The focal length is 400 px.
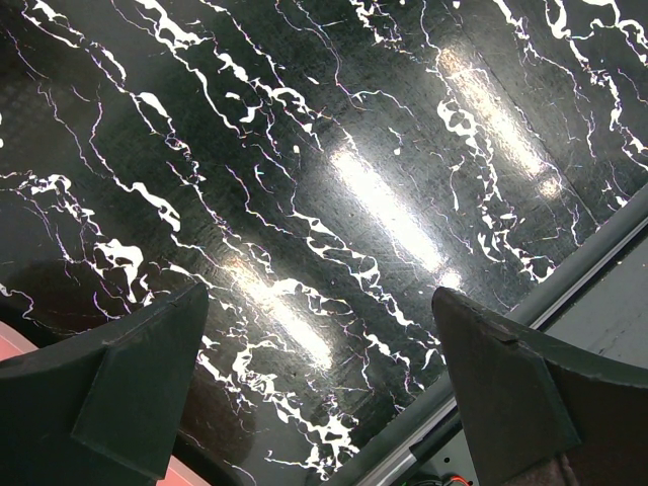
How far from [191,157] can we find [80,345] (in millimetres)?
270

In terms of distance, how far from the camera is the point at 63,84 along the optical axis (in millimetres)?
310

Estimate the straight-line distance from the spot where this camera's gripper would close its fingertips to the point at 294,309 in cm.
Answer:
21.8

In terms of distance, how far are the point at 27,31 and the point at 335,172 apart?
0.263m

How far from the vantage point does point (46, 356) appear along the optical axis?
0.079 meters

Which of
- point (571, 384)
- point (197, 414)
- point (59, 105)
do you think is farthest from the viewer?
point (197, 414)

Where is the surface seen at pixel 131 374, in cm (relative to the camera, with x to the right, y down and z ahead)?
(-4.5, 3.0, 9.1)

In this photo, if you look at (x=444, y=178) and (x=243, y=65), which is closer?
(x=243, y=65)

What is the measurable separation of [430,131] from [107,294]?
1.043 feet

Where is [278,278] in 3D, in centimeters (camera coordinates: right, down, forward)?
(-4.2, 2.9, 35.6)

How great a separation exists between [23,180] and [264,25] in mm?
233

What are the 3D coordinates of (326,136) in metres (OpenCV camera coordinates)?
(0.001, -0.096, 0.343)

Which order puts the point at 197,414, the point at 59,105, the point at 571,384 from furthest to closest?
the point at 197,414, the point at 59,105, the point at 571,384

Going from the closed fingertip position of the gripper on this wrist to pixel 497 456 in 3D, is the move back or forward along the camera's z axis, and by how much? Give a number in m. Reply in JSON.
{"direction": "back", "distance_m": 0.052}

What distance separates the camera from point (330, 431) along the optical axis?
0.385m

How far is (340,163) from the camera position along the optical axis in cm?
34.8

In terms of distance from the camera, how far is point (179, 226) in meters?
0.338

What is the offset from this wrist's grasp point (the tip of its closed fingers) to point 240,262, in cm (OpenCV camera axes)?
(-7.3, -0.5, 20.0)

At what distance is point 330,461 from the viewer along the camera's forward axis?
1.279 feet

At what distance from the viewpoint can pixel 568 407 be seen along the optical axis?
7.0cm

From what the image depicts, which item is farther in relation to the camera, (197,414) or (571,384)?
(197,414)

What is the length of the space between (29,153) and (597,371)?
15.29 inches

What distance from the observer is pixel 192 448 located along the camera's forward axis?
1.210ft

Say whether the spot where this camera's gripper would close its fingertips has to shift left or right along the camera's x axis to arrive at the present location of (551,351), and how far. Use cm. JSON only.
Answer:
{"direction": "right", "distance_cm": 5.2}

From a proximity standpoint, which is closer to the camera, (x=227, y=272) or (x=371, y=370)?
(x=227, y=272)

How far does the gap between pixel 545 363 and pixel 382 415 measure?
1.123 feet

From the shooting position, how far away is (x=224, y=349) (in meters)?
0.359
